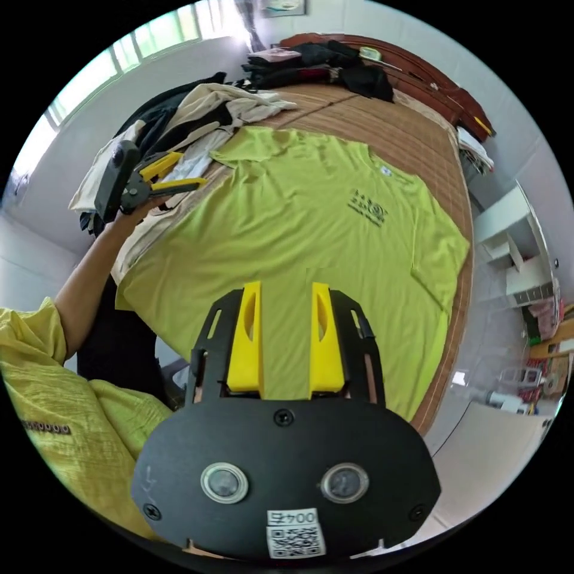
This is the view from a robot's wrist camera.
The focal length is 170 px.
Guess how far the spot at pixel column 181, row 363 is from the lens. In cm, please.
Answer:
About 50.9 centimetres.
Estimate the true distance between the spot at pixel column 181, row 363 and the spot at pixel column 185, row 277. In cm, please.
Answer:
That's roughly 41.3 centimetres.
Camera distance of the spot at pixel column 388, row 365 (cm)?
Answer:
Its depth is about 26.4 centimetres.
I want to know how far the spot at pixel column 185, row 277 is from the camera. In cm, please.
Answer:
28.4 centimetres or so.
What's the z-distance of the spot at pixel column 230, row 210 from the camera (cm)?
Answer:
The depth is 33.3 centimetres.
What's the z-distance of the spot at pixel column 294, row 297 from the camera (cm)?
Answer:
29.1 centimetres, roughly.
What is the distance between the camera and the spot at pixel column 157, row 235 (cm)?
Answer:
The camera is 30.4 centimetres from the spot at pixel column 157, row 235.
